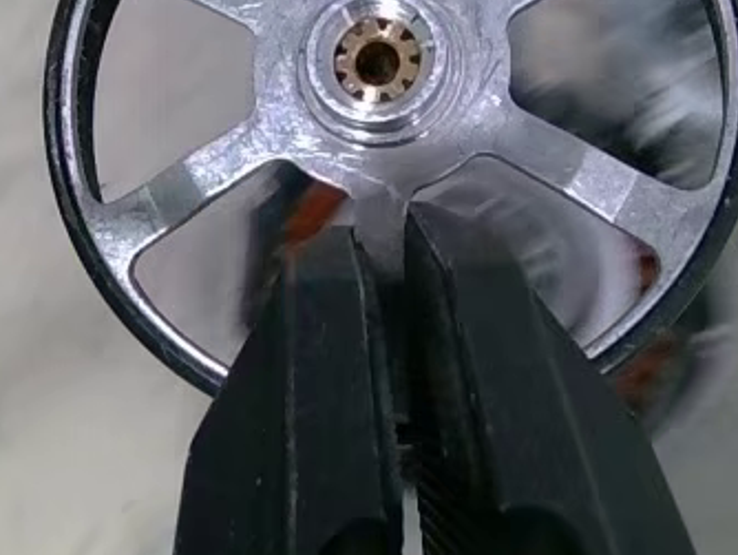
**Question:** Depth to the spoked rotor located at (392, 63), please. [cm] Round it.
**Answer:** 10

**Question:** The spot at (668, 264): less than 20 centimeters from camera? Yes or no?
**Answer:** Yes

**Question:** Quick check: how far is the spot at (668, 264) from the spoked rotor located at (392, 63), in cm? Round it.
**Answer:** 4

**Question:** depth from camera for the spot at (319, 12)
[cm] Round it.
**Answer:** 10

